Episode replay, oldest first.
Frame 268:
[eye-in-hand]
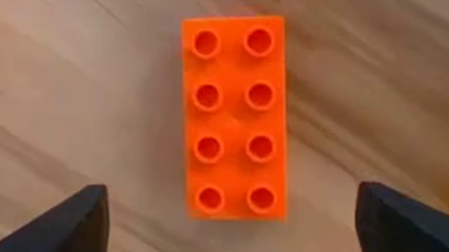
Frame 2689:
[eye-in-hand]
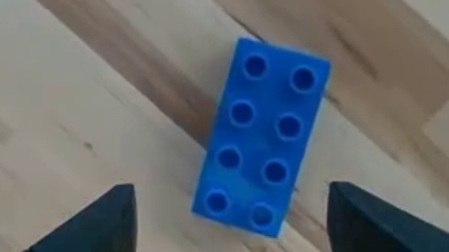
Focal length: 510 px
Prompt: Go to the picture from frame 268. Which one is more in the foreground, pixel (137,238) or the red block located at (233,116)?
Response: the red block located at (233,116)

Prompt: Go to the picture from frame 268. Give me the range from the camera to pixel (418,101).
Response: 18 cm

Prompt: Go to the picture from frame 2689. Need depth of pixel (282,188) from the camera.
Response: 18 cm

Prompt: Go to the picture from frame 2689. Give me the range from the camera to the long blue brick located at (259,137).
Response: 17 cm

